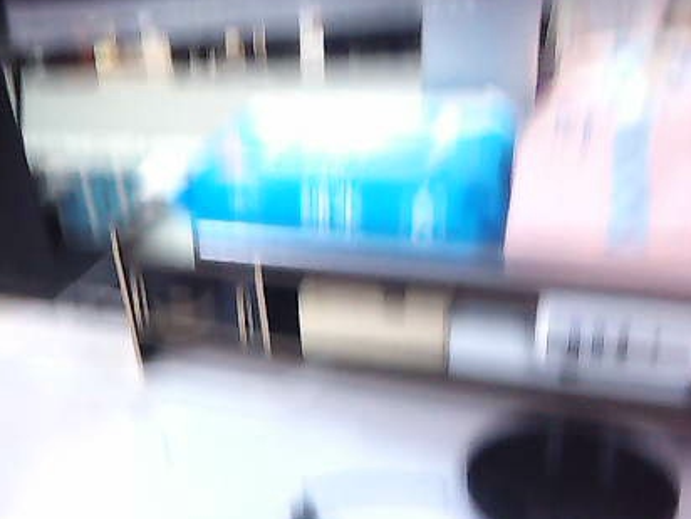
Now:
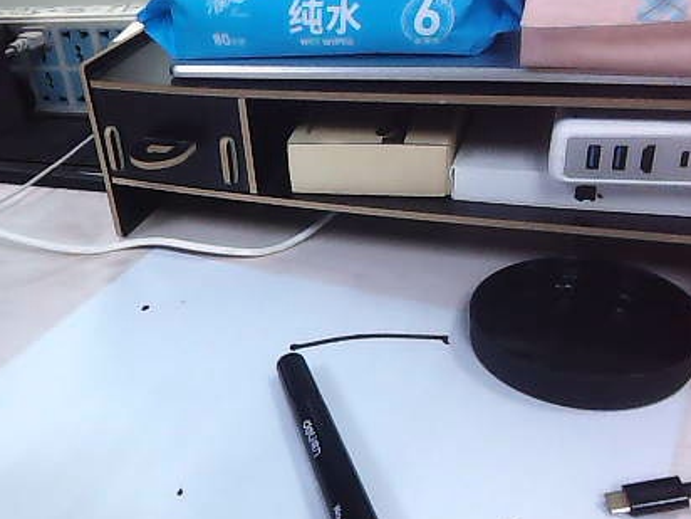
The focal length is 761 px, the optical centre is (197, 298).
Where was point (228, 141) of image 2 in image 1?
[244, 295]
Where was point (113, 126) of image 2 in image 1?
[138, 276]
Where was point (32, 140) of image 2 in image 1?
[57, 267]
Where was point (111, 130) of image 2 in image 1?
[137, 280]
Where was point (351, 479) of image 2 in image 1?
out of view
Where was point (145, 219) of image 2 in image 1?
[164, 355]
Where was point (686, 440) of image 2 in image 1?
out of view
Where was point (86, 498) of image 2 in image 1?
out of view
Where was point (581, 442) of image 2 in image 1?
out of view
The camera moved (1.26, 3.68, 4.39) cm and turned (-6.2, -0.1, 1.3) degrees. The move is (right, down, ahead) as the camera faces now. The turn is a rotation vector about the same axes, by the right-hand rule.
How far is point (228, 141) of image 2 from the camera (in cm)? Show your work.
In image 1: (244, 295)
Lens distortion: small
With the camera's turn undone = (244, 295) rotated by (6.2, 0.1, -1.3) degrees = (245, 211)
Parallax in y = 211 - 141 = 70 px
Pixels from centre = 211 - 298 = -87 px
Depth = (focal length · move down - pixels from centre · move ahead) / parallax = (761 · 3.68 - (-87) · 4.39) / 70 = (2800.48 - (-381.93)) / 70 = 3182.41 / 70 = 45.5 cm
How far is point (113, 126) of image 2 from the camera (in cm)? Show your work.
In image 1: (138, 276)
Lens distortion: small
With the camera's turn undone = (138, 276) rotated by (6.2, 0.1, -1.3) degrees = (137, 194)
Parallax in y = 194 - 126 = 68 px
Pixels from centre = 194 - 298 = -104 px
Depth = (focal length · move down - pixels from centre · move ahead) / parallax = (761 · 3.68 - (-104) · 4.39) / 68 = (2800.48 - (-456.56)) / 68 = 3257.04 / 68 = 47.9 cm
